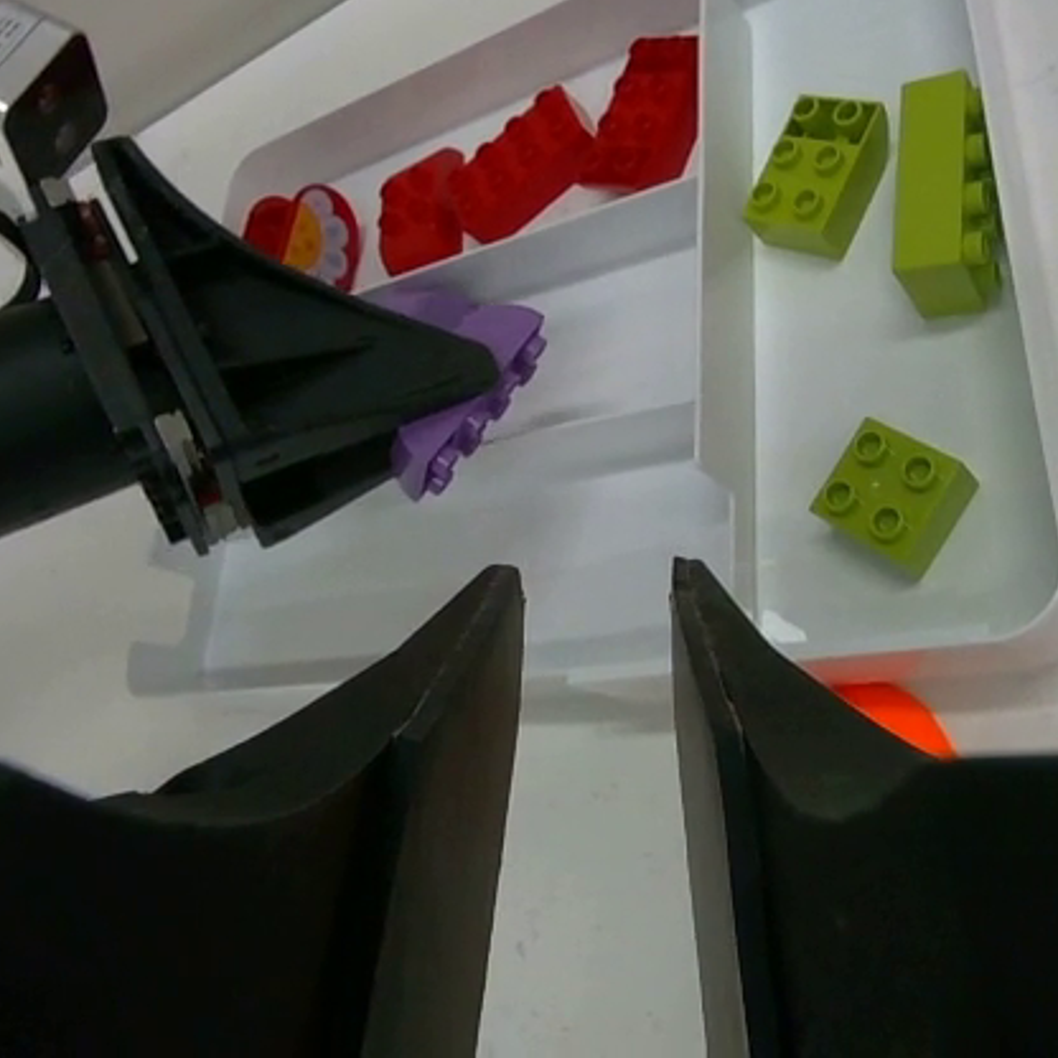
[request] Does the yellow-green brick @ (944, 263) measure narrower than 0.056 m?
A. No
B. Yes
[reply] B
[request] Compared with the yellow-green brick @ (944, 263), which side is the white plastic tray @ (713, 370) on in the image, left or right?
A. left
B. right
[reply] A
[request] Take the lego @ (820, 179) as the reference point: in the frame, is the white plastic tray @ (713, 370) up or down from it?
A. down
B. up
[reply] A
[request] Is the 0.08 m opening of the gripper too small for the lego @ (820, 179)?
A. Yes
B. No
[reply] B
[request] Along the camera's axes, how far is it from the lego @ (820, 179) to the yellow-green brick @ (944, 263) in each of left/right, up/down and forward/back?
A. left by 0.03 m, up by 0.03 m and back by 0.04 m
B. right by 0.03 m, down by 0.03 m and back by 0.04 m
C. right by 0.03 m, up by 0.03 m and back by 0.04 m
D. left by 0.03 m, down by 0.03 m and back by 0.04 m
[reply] B
